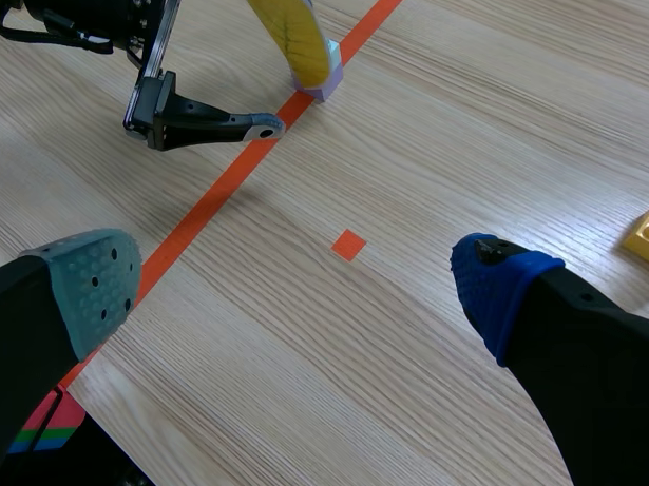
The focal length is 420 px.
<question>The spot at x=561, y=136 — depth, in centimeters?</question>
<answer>roughly 32 cm</answer>
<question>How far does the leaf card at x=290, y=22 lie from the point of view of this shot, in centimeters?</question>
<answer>roughly 29 cm</answer>
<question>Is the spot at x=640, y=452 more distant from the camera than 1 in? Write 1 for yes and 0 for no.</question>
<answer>1</answer>
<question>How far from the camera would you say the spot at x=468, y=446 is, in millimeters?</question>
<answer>roughly 256 mm</answer>
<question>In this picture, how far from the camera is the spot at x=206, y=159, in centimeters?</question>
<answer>roughly 36 cm</answer>
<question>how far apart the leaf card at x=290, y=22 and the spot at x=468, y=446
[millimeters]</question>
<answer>roughly 308 mm</answer>
